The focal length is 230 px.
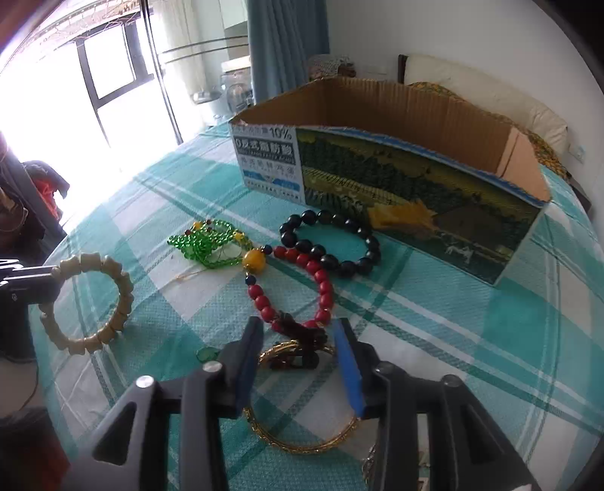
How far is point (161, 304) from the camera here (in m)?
0.162

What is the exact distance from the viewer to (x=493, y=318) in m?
0.122

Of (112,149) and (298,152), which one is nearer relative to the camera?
(298,152)

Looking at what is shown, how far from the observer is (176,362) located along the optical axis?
131 mm

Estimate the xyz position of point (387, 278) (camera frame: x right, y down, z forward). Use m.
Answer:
(0.065, 0.012, 0.157)

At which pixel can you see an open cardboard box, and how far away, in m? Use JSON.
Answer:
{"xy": [415, 113], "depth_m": 0.235}

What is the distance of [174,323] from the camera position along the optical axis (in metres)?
0.151

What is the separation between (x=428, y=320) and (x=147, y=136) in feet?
10.785

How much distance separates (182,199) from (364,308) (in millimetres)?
243

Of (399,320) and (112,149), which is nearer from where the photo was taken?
(399,320)

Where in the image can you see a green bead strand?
[204, 241]

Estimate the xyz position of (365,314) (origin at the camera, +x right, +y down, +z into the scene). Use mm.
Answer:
(44, 34, 143)

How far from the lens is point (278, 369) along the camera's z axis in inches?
4.94

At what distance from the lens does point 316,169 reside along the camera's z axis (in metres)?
0.175

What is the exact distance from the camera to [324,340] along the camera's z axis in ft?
0.410

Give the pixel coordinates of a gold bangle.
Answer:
[302, 448]

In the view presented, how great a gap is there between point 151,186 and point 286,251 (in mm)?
277

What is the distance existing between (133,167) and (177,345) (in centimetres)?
318.4

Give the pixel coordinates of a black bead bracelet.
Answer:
(347, 269)

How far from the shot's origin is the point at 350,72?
1.717 meters

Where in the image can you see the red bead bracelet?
(325,287)
